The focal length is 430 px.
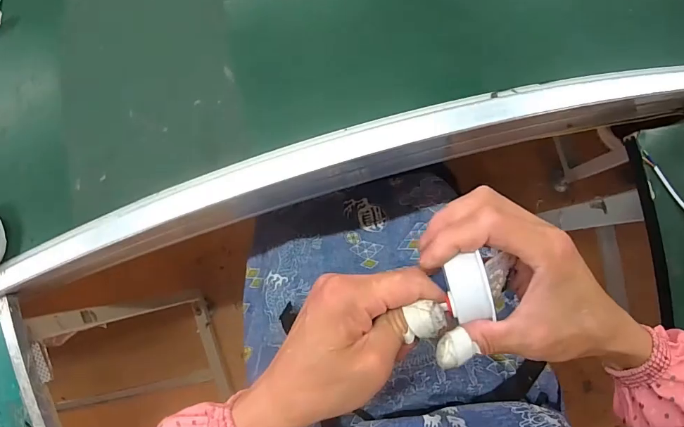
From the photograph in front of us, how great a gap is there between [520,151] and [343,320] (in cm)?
91.0

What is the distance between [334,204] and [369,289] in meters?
0.366

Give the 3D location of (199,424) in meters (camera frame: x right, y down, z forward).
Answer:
(-0.092, 0.135, 0.246)

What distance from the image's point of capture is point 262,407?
0.227 meters

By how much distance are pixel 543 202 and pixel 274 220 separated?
77.6 centimetres

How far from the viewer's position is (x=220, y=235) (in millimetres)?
1110

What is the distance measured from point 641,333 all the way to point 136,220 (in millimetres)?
407

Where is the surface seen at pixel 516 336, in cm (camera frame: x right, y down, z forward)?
(10.2, 6.8, 22.9)

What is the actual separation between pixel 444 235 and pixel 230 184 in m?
0.181

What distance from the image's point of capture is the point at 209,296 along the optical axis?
1.066m

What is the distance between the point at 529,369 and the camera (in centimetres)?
38.4

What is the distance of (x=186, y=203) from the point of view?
0.346m

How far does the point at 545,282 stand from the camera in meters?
0.226

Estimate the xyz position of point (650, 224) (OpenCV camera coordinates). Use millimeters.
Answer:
(321, -3, 367)

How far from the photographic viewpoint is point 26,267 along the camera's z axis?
0.351 metres

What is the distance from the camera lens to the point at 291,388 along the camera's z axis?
8.77 inches

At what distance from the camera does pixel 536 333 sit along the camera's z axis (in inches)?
8.84
